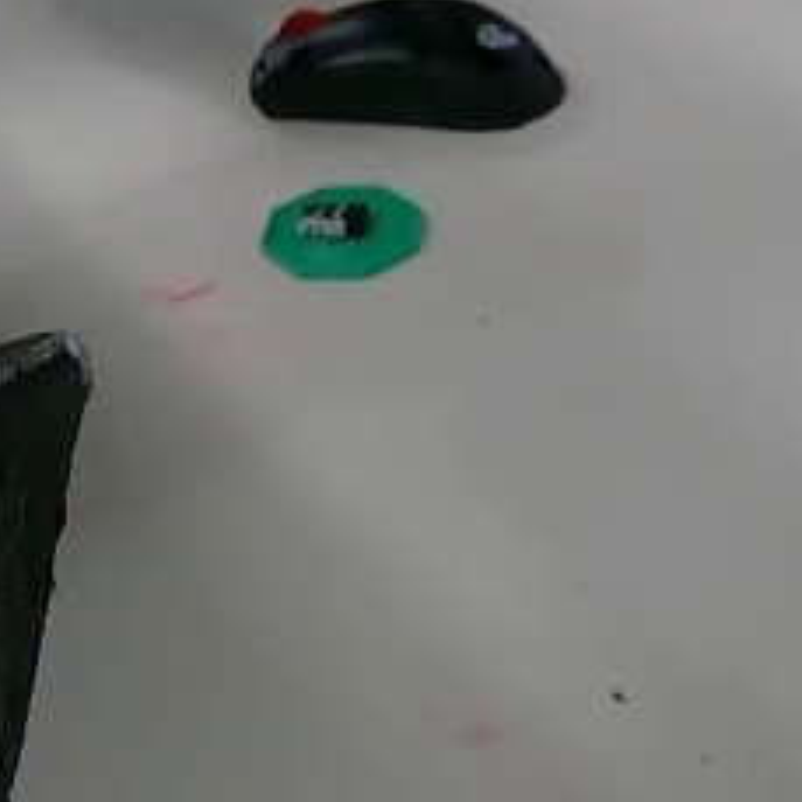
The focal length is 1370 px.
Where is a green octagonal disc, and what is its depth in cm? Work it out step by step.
Position in the image: (337, 232)
Edges: (264, 232), (425, 232)
Span in the image = 425 - 264 = 161 px
Physical span ≈ 4.7 cm
Depth = focal length · physical span / span in the image = 1370 · 4.7 / 161 = 40.0 cm
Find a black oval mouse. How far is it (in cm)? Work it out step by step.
Position in the image: (439, 64)
Edges: (261, 52), (555, 70)
Span in the image = √((555 - 261)² + (70 - 52)²) = 295 px
Physical span ≈ 9.9 cm
Depth = focal length · physical span / span in the image = 1370 · 9.9 / 295 = 46.0 cm
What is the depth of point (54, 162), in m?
0.449
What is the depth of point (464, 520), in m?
0.293
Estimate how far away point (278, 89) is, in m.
0.453
